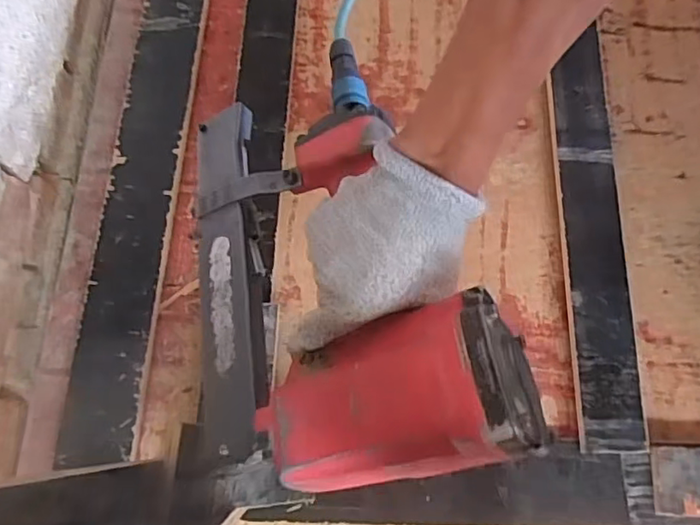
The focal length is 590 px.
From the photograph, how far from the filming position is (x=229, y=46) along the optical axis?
70.9 cm

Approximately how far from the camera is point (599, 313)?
60.6cm

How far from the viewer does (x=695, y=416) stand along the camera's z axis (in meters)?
0.60

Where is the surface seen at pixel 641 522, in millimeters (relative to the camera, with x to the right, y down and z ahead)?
(280, 249, 569)

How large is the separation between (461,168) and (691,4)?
61.4 cm

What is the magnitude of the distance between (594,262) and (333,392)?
1.285 feet

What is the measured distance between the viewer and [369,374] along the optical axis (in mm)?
331

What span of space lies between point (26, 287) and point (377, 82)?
0.45 meters

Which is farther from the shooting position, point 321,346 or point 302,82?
point 302,82

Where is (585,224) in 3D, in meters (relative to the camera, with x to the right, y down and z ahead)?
(0.249, -0.040, 0.625)

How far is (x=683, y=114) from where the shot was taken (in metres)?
0.70

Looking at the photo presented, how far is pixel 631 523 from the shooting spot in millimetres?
569

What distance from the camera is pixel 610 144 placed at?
655 mm

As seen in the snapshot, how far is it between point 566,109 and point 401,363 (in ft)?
1.51

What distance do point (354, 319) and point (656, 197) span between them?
1.576ft

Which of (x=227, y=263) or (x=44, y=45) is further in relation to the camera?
(x=44, y=45)

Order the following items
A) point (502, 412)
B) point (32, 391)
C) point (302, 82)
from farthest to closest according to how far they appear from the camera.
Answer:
point (302, 82) > point (32, 391) > point (502, 412)

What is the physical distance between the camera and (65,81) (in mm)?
674

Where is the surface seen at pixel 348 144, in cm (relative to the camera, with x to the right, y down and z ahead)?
(-0.1, -8.1, 41.0)

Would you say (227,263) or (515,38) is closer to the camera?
(515,38)

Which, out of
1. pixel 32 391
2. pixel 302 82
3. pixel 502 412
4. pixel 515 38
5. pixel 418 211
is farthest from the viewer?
pixel 302 82

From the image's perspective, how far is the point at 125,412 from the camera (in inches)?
22.64

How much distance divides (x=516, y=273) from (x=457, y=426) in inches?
14.72
